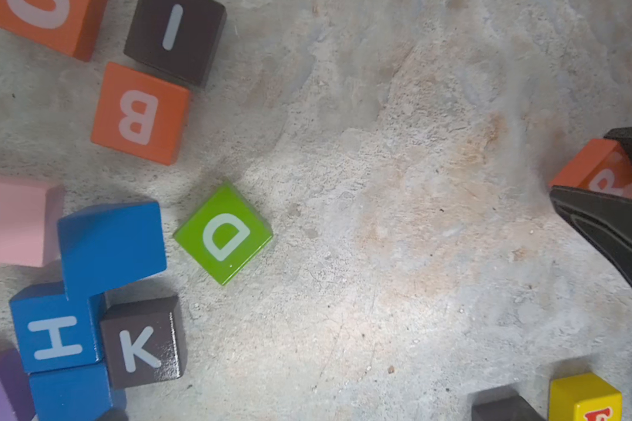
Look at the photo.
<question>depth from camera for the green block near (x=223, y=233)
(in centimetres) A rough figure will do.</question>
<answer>16 centimetres.</answer>
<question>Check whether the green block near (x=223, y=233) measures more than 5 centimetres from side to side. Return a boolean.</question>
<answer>False</answer>
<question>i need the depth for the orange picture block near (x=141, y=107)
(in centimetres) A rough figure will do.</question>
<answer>15 centimetres.</answer>
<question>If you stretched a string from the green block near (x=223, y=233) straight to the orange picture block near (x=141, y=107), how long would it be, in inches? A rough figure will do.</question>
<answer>2 inches.</answer>
